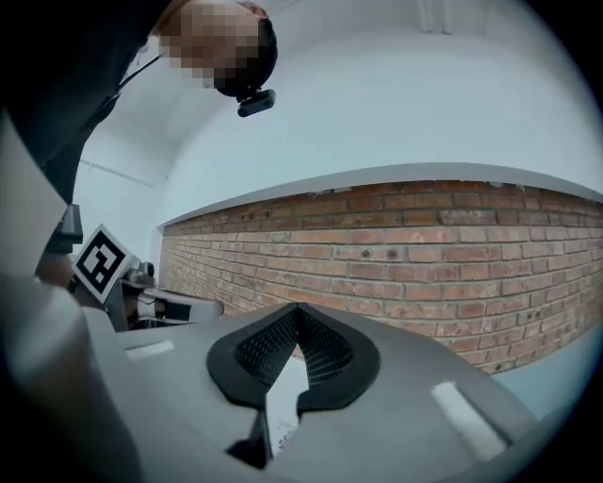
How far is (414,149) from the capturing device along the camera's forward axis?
284 mm

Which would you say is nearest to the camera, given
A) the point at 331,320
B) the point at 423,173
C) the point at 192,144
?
the point at 331,320

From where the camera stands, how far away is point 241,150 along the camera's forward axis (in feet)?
2.158

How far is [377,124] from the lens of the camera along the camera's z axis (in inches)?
13.42

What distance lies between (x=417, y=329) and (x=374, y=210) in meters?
0.416

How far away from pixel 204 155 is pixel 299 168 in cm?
103.4

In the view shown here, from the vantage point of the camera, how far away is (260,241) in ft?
2.210

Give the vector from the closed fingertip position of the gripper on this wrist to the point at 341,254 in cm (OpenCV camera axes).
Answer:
(14.9, 0.7, 37.6)

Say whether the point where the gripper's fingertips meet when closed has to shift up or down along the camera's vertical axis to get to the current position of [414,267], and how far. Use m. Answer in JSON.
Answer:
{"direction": "down", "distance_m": 0.041}

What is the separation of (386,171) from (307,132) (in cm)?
32.4

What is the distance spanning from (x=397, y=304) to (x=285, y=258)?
44.7 centimetres

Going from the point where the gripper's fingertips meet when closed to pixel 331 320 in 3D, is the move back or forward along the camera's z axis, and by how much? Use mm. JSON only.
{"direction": "back", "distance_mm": 24}

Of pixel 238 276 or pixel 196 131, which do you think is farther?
pixel 196 131

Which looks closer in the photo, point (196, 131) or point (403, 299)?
point (403, 299)

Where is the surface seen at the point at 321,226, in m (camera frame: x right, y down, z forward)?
(0.079, -0.039, 0.535)

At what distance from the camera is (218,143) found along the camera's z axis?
2.802ft

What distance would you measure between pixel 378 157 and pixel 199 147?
1.610 metres

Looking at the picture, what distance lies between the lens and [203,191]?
31.46 inches

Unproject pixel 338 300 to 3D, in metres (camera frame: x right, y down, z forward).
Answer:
(0.131, 0.220, 0.458)

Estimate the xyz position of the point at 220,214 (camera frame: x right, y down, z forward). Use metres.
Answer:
(-0.562, -0.155, 0.900)

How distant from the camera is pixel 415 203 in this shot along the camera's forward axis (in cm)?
38.5

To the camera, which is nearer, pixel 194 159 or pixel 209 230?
pixel 209 230

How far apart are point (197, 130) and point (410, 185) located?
2430 millimetres

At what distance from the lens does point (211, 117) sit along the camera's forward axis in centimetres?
119.6

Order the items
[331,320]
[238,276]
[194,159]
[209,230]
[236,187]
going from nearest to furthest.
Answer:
[331,320] → [236,187] → [238,276] → [209,230] → [194,159]

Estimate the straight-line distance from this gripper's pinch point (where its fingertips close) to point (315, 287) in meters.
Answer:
0.427

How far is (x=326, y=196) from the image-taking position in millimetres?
543
